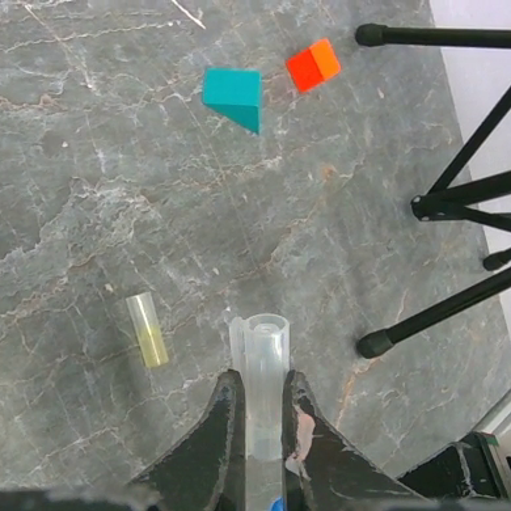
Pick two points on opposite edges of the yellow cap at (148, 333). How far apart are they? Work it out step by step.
Real size ≈ 3.9 cm
Endpoints: (137, 294), (157, 366)
Size in pixels = √((157 - 137)² + (366 - 294)²) = 75 px
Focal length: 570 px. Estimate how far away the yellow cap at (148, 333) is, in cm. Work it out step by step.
Depth = focal length × real size / size in pixels = 570 × 3.9 / 75 = 29.6 cm
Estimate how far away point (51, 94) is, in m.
0.280
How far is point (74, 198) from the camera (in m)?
0.282
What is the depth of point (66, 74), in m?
0.286
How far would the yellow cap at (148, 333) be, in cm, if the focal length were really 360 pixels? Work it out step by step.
Depth = focal length × real size / size in pixels = 360 × 3.9 / 75 = 18.7 cm
